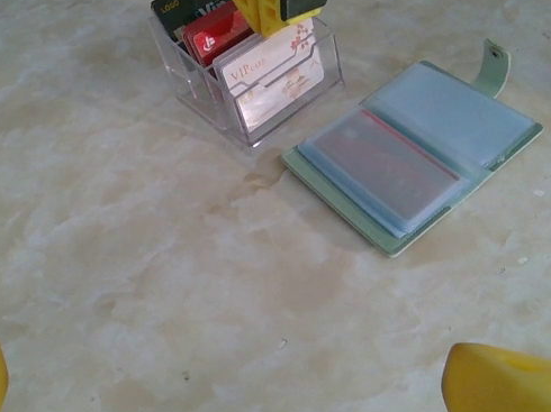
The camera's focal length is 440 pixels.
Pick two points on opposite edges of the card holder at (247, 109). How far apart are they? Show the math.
Real span ≈ 14.0 cm
Edge pixels: (172, 81), (343, 82)
Span in the image = √((343 - 172)² + (82 - 81)²) = 171 px
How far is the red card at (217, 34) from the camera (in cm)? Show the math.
Real span ≈ 2.8 cm
Edge pixels: (204, 17), (227, 48)
Span in the image = √((227 - 204)² + (48 - 17)²) = 39 px
Depth = focal length · real span / span in the image = 440 · 2.8 / 39 = 31.6 cm
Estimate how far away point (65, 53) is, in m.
0.429
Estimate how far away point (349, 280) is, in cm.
26.8
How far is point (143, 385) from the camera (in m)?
0.247
